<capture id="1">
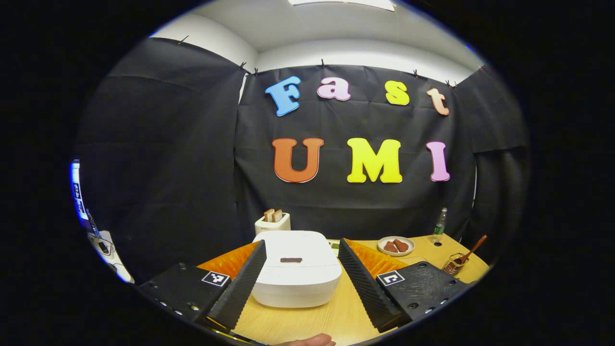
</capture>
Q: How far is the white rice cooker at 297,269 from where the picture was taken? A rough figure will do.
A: Around 10 inches
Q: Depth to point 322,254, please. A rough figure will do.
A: Around 13 inches
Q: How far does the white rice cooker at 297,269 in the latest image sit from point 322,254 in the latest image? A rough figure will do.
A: Around 3 inches
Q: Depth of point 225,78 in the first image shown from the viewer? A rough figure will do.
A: Around 29 inches
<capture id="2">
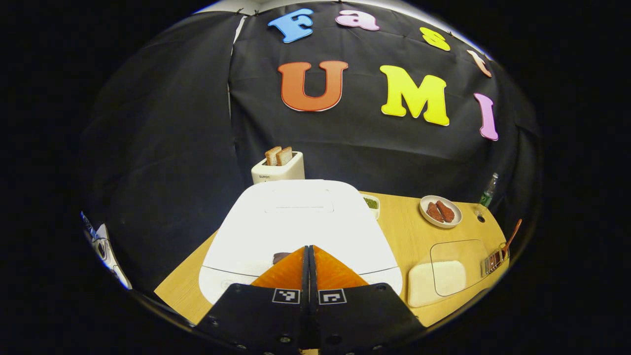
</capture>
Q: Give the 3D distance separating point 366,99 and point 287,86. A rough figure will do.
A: Around 14 inches
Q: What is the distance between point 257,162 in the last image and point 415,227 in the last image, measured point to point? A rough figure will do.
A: Around 30 inches
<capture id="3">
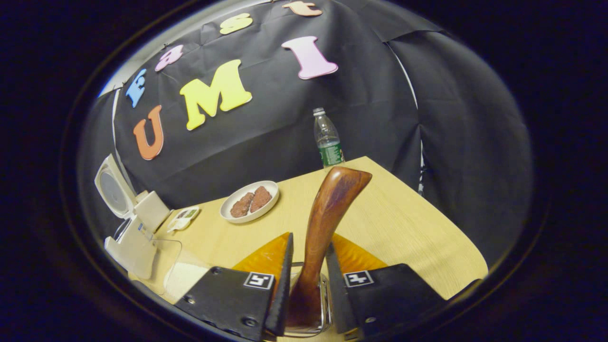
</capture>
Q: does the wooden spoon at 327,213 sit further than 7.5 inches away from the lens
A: No
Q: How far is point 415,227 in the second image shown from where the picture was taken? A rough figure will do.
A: Around 16 inches
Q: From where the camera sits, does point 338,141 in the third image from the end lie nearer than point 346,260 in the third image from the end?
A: No
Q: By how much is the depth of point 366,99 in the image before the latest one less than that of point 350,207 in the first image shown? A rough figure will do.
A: 12 inches
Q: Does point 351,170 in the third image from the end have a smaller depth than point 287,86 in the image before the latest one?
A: No
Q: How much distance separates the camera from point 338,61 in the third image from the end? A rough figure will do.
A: Around 34 inches
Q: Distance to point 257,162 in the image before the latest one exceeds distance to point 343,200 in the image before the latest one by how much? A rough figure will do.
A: Around 20 inches
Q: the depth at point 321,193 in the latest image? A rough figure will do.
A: Around 3 inches
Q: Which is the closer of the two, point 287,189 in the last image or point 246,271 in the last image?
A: Point 246,271 in the last image
